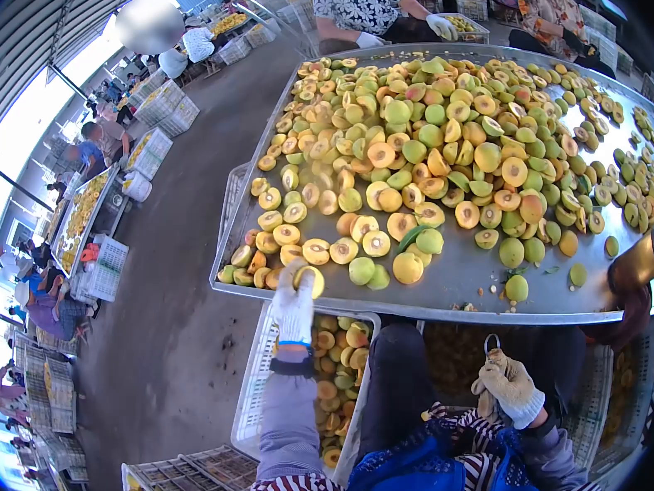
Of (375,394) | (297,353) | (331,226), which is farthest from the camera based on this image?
(331,226)

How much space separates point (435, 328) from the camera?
2.356 ft

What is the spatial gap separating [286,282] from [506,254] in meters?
0.450

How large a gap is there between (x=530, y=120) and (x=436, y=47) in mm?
693

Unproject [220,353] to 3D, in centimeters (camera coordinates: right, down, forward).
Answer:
(-49.2, 50.8, 104.5)

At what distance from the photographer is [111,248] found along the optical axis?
157.4 cm

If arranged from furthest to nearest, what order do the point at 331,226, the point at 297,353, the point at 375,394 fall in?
the point at 331,226 → the point at 375,394 → the point at 297,353

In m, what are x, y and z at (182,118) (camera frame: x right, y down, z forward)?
(-1.551, -1.380, 2.181)

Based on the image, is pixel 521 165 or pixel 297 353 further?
pixel 521 165

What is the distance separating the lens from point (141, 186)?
1866 millimetres

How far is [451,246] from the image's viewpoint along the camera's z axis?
518 mm

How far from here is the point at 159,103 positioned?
185.8cm

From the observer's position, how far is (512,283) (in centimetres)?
41.3

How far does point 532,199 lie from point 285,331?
0.545 meters

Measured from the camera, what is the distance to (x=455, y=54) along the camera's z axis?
2.627 feet

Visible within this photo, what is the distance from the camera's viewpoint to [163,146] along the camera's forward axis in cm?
212.4

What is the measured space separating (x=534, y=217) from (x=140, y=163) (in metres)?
2.821

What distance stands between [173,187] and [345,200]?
6.184 feet

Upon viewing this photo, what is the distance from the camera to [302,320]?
39.0 centimetres

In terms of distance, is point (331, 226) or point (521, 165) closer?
point (521, 165)

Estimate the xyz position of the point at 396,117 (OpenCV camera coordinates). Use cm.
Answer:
(17.5, -31.2, 55.4)

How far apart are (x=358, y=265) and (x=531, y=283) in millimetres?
393

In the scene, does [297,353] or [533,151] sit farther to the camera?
[533,151]
